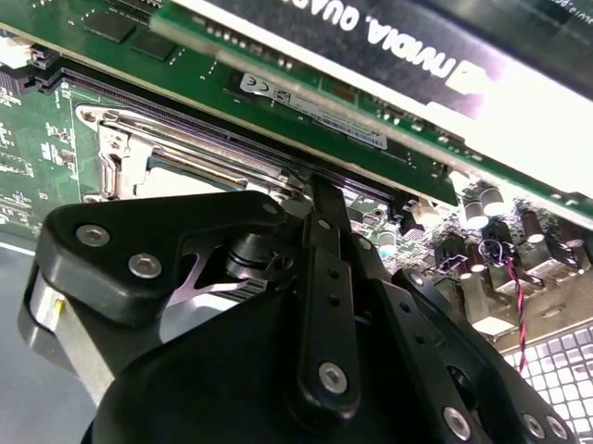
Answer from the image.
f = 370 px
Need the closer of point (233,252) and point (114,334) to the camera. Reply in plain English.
Between point (114,334) and point (233,252), the nearer to the camera turns out to be point (114,334).

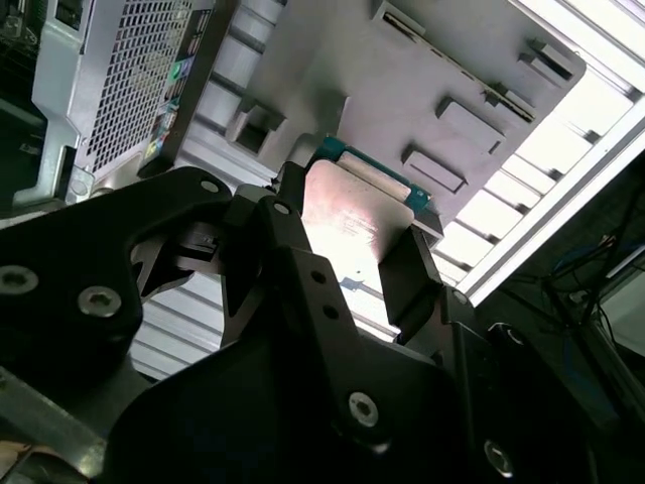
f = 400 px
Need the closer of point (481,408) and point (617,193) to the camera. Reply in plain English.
Between point (617,193) and point (481,408), the nearer to the camera turns out to be point (481,408).

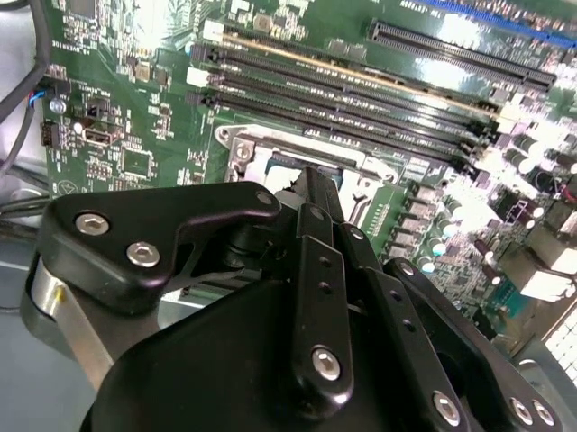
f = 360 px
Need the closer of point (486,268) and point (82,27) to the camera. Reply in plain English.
Between point (82,27) and point (486,268), the nearer to the camera turns out to be point (82,27).

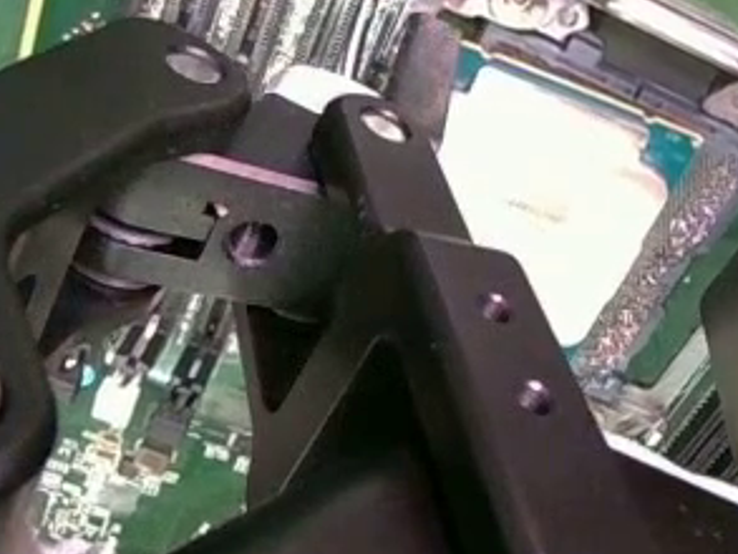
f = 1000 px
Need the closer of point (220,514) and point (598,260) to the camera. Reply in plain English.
Between point (598,260) and point (220,514), the nearer to the camera turns out to be point (598,260).

